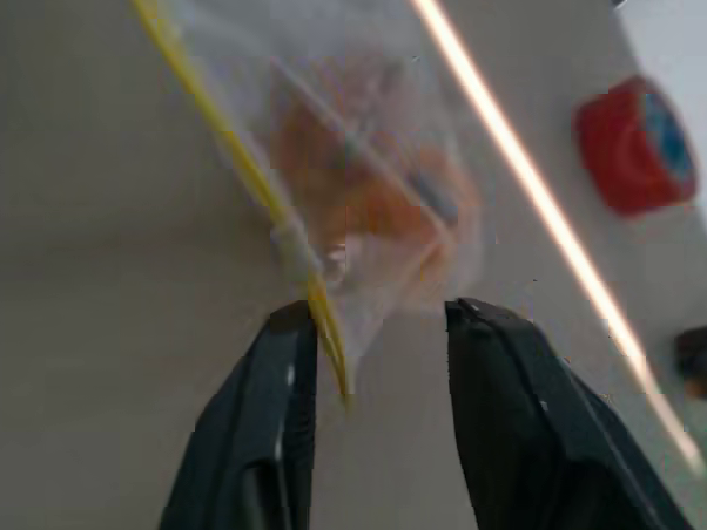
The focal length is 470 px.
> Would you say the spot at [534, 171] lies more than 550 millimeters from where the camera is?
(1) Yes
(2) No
2
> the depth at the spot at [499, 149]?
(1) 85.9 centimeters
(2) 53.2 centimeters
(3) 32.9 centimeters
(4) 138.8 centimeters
3
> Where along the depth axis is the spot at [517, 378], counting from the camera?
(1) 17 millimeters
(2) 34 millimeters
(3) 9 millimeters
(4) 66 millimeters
4
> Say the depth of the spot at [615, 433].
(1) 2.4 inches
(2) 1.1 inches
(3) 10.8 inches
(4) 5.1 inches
1
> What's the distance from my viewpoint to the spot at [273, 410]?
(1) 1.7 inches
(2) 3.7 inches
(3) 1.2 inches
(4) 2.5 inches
4
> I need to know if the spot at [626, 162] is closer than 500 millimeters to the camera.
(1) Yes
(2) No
1
